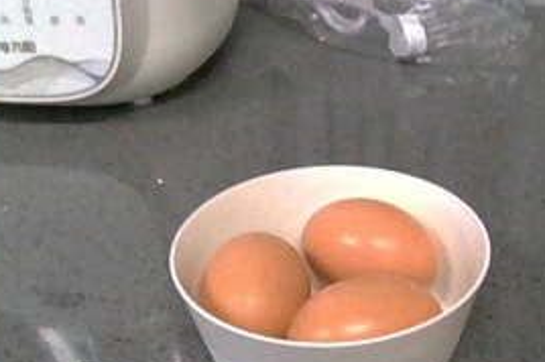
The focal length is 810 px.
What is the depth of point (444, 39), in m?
0.584
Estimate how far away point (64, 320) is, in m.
0.337
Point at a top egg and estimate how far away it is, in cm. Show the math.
Location: (354, 236)
Opposite edges: (301, 238), (434, 241)
Apparent span = sqrt((434 - 301)^2 + (241 - 238)^2) = 133 px
Real span ≈ 5.4 cm
Distance from the camera = focal length * real span / apparent span = 810 * 5.4 / 133 = 32.9 cm
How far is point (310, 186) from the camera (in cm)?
34.8
